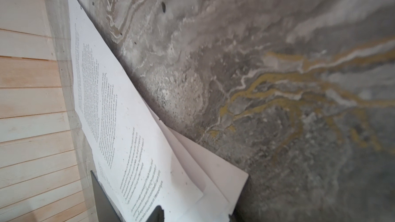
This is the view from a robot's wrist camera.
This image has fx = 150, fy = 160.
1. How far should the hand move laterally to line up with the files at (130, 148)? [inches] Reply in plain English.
With respect to the gripper tips, the lateral displacement of the files at (130, 148) is 2.7 in left.
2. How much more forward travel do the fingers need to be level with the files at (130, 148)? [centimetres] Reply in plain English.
The fingertips would draw even with the files at (130, 148) after a forward move of 7.7 cm.
